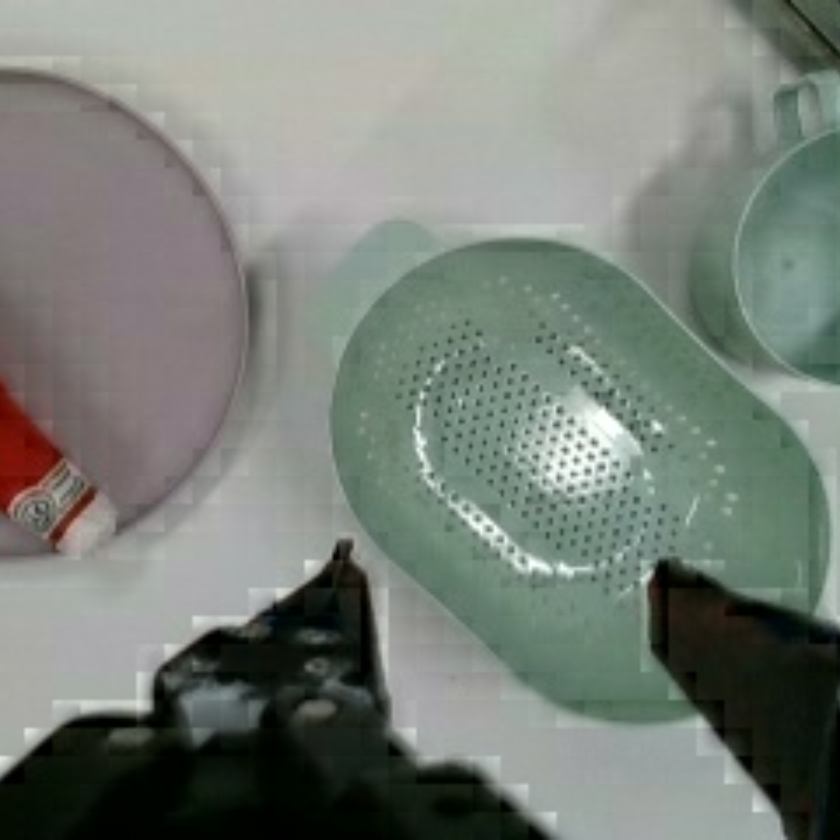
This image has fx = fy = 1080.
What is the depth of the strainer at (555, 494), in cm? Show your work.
Physical span: about 16.9 cm
Edge pixels: (448, 608), (698, 344)
Span in pixels = sqrt((698 - 448)^2 + (608 - 344)^2) = 364 px
Depth = focal length * physical span / span in pixels = 1080 * 16.9 / 364 = 50.1 cm
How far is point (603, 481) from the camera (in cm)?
52.4
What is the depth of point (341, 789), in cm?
8.9
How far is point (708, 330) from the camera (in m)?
0.56
